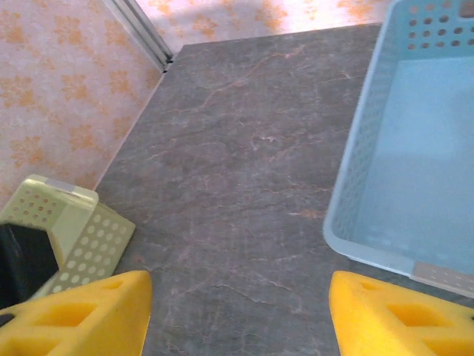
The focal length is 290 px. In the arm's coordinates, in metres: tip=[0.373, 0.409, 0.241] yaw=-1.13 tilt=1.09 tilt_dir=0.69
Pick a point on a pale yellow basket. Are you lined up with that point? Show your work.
Pale yellow basket: pixel (89, 235)
Going straight down, the gripper lands at: (343, 335)
Gap right in the picture ≈ -0.272 m
Gap up in the picture ≈ 0.113 m
Picture right, in the arm's axes = (cos(yaw), sin(yaw)) = (cos(-1.13), sin(-1.13)) = (0.427, -0.904)
Picture up, in the arm's axes = (-sin(yaw), cos(yaw)) = (0.904, 0.427)
Move = gap right × picture right + gap up × picture up = -0.272 × (0.427, -0.904) + 0.113 × (0.904, 0.427) = (-0.014, 0.294) m
Target = tip + move = (0.373, 0.409) + (-0.014, 0.294) = (0.359, 0.703) m
Distance to move = √((-0.014)² + 0.294²) = 0.294 m
Lined up (within 0.02 m)? 0.294 ≥ 0.02, so no
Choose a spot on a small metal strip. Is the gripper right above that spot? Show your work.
Small metal strip: pixel (445, 278)
Going straight down, the gripper lands at: (343, 335)
Gap right in the picture ≈ 0.078 m
Gap up in the picture ≈ 0.023 m
Picture right, in the arm's axes = (cos(yaw), sin(yaw)) = (cos(-1.13), sin(-1.13)) = (0.427, -0.904)
Picture up, in the arm's axes = (-sin(yaw), cos(yaw)) = (0.904, 0.427)
Move = gap right × picture right + gap up × picture up = 0.078 × (0.427, -0.904) + 0.023 × (0.904, 0.427) = (0.054, -0.061) m
Target = tip + move = (0.373, 0.409) + (0.054, -0.061) = (0.427, 0.348) m
Distance to move = √(0.054² + (-0.061)²) = 0.081 m
Lined up (within 0.02 m)? 0.081 ≥ 0.02, so no
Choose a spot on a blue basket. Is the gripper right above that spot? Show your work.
Blue basket: pixel (401, 216)
Going straight down, the gripper lands at: (343, 335)
Gap right in the picture ≈ 0.075 m
Gap up in the picture ≈ 0.100 m
Picture right, in the arm's axes = (cos(yaw), sin(yaw)) = (cos(-1.13), sin(-1.13)) = (0.427, -0.904)
Picture up, in the arm's axes = (-sin(yaw), cos(yaw)) = (0.904, 0.427)
Move = gap right × picture right + gap up × picture up = 0.075 × (0.427, -0.904) + 0.100 × (0.904, 0.427) = (0.122, -0.025) m
Target = tip + move = (0.373, 0.409) + (0.122, -0.025) = (0.495, 0.384) m
Distance to move = √(0.122² + (-0.025)²) = 0.125 m
Lined up (within 0.02 m)? 0.125 ≥ 0.02, so no
